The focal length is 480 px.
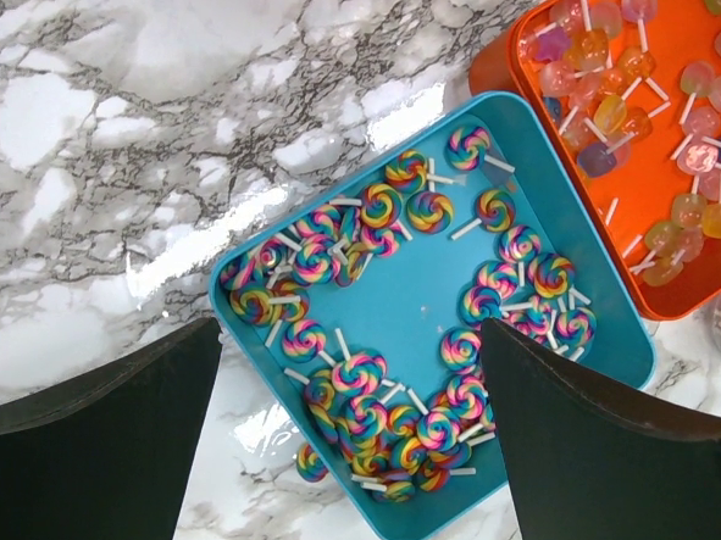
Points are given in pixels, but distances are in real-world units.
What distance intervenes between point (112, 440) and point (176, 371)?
0.030 m

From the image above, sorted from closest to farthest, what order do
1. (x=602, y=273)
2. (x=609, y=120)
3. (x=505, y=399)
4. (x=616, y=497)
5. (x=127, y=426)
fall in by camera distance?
(x=616, y=497) < (x=127, y=426) < (x=505, y=399) < (x=602, y=273) < (x=609, y=120)

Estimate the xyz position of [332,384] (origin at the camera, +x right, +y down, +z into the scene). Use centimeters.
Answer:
(-1.7, 6.9, 28.7)

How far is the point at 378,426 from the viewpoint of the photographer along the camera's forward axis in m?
0.279

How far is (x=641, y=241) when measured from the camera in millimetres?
311

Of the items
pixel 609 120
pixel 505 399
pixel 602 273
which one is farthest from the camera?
pixel 609 120

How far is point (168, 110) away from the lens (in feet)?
0.867

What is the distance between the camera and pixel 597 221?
0.248m

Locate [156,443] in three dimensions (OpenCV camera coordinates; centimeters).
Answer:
(-4.6, 3.9, 10.7)

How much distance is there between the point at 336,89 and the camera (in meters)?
0.276

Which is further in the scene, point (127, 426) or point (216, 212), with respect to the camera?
point (216, 212)

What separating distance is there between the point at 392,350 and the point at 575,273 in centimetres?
12.4

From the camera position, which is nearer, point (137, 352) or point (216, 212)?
point (137, 352)

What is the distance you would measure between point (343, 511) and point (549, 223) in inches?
8.78

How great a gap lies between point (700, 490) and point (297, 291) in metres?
0.233

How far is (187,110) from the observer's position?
266 millimetres

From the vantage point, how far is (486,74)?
0.261m

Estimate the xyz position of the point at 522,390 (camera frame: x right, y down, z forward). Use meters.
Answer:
(0.037, 0.028, 0.109)

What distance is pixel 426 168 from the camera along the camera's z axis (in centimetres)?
27.6

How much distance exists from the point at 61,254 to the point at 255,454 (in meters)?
0.161

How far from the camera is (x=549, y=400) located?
0.092m

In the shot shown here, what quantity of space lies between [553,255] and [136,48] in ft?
0.884
